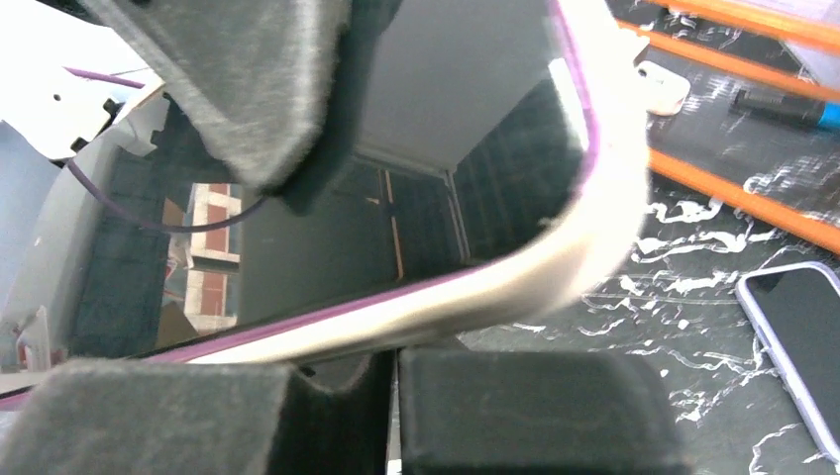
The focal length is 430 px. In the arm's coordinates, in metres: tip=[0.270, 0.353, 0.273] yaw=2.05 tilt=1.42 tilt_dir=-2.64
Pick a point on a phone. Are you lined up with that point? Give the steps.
Phone: pixel (788, 294)
Going straight down, the gripper lands at: (398, 292)
Error right in the picture ≈ 0.296 m
Error up in the picture ≈ 0.084 m
Picture right, in the arm's axes = (cos(yaw), sin(yaw)) = (cos(2.05), sin(2.05)) = (-0.461, 0.887)
Picture up, in the arm's axes = (-sin(yaw), cos(yaw)) = (-0.887, -0.461)
Move = error right × picture right + error up × picture up = 0.296 × (-0.461, 0.887) + 0.084 × (-0.887, -0.461) = (-0.211, 0.224) m
Goal = tip + move = (0.270, 0.353) + (-0.211, 0.224) = (0.059, 0.577) m
Distance to move = √((-0.211)² + 0.224²) = 0.308 m
Lined up (within 0.02 m)? 0.308 ≥ 0.02, so no
